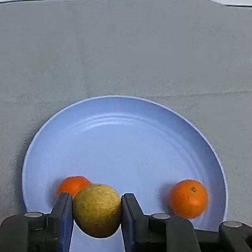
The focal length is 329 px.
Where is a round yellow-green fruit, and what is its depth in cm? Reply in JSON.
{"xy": [97, 211], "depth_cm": 12.8}
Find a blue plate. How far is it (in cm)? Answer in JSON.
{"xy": [130, 132], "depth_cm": 34.9}
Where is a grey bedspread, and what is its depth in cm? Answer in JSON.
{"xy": [153, 57], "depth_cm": 43.7}
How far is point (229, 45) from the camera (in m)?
0.474
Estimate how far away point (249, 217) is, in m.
0.314
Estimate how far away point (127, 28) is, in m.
0.464
